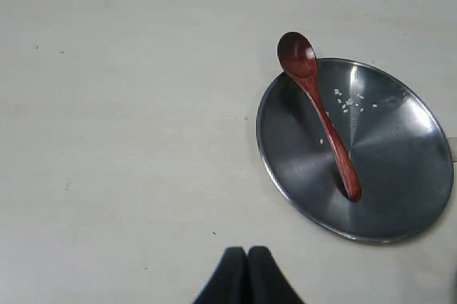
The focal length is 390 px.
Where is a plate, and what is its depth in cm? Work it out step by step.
Position in the image: (402, 175)
Opposite edges: (258, 107), (450, 193)
Span in pixels = √((450 - 258)² + (193 - 107)²) = 210 px
True span ≈ 20.0 cm
Depth = focal length × true span / span in pixels = 390 × 20.0 / 210 = 37.1 cm
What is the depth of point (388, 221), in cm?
35.4
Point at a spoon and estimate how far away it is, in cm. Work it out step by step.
Position in the image: (327, 131)
Opposite edges: (285, 34), (358, 181)
Span in pixels = √((358 - 285)² + (181 - 34)²) = 164 px
True span ≈ 16.0 cm
Depth = focal length × true span / span in pixels = 390 × 16.0 / 164 = 38.0 cm
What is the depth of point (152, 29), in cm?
39.7
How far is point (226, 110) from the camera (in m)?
0.376
